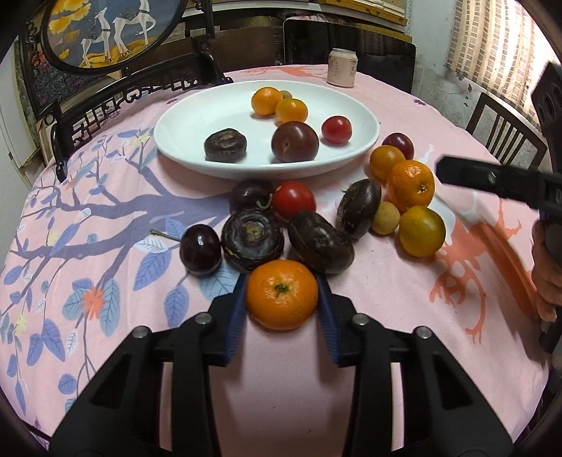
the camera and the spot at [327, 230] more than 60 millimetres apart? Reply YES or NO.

YES.

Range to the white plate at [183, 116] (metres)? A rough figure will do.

0.23 metres.

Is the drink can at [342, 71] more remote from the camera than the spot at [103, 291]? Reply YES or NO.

YES.

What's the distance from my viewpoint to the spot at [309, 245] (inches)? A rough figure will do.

4 inches.

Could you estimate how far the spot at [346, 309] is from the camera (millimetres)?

86 millimetres.

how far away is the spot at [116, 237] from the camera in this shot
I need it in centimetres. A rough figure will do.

14 centimetres.

